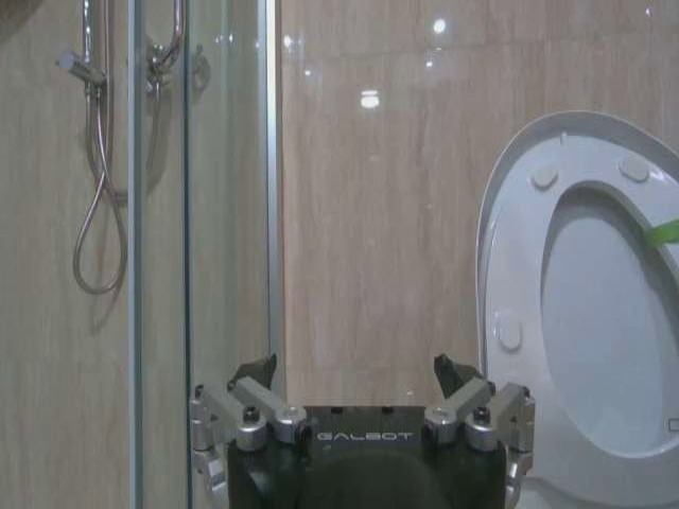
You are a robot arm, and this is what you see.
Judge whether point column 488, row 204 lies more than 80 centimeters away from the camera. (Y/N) N
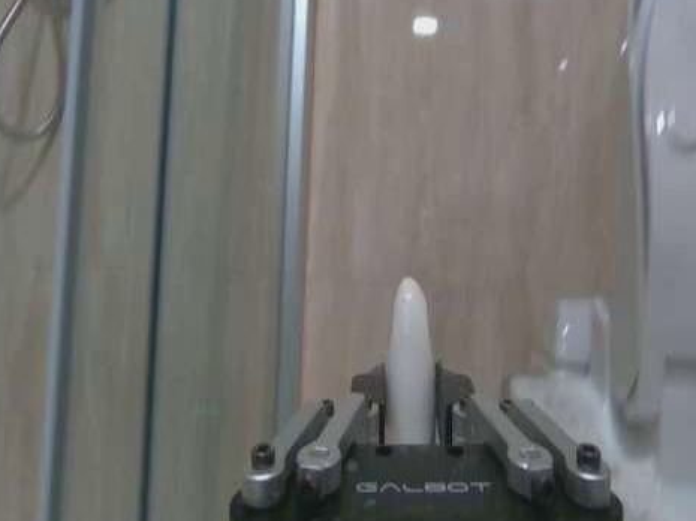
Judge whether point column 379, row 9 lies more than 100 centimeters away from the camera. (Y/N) N
